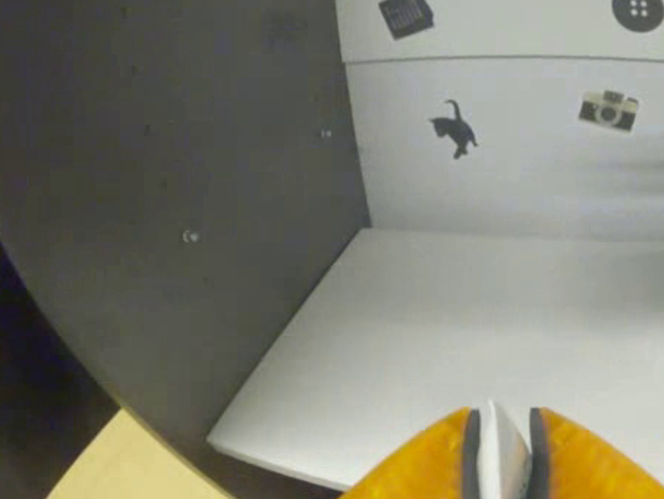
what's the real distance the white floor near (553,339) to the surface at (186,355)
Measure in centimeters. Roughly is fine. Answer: 21 cm
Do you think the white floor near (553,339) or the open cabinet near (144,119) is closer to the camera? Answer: The open cabinet
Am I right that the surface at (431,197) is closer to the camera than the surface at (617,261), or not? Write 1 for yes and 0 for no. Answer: 0
